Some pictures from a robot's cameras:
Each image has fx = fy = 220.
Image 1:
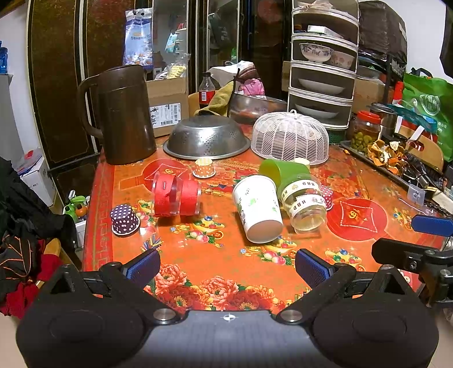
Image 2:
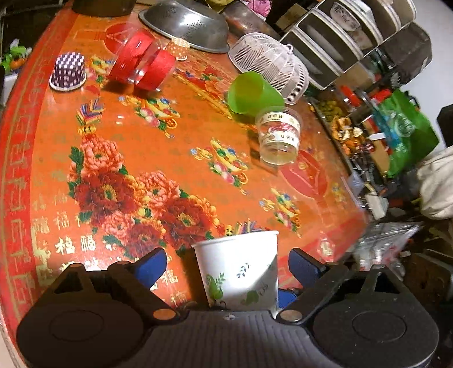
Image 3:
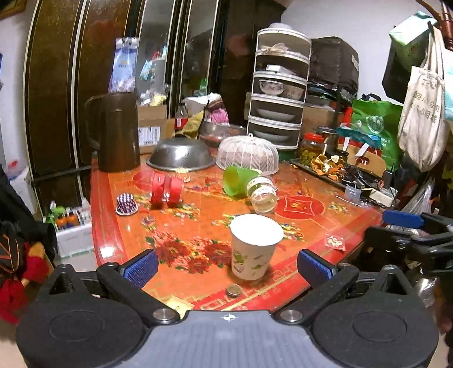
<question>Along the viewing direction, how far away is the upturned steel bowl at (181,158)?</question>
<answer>69.6 cm.</answer>
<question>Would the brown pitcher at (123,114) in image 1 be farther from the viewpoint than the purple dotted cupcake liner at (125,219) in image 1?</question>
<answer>Yep.</answer>
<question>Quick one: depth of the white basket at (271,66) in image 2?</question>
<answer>41.8 cm.</answer>
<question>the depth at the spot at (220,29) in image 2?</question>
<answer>42.5 cm.</answer>
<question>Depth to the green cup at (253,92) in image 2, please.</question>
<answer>30.5 cm.</answer>
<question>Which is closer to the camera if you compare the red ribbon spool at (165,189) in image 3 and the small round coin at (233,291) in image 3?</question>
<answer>The small round coin.</answer>
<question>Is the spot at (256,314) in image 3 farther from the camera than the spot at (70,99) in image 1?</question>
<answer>Nope.</answer>
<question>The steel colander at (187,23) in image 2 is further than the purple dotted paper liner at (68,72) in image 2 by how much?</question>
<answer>20.0 cm.</answer>
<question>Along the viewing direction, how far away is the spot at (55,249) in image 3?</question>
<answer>83.5 cm.</answer>
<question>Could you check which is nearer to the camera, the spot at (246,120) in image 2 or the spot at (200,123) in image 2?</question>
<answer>The spot at (200,123) in image 2.</answer>
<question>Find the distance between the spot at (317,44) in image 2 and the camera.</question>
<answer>53.2 cm.</answer>
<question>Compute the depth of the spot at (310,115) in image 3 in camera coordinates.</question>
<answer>116.1 cm.</answer>
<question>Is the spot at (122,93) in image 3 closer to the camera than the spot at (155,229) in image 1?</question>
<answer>Nope.</answer>
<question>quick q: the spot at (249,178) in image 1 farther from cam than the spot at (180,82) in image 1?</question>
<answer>Nope.</answer>
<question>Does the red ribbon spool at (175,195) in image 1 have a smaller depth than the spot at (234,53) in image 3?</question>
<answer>Yep.</answer>
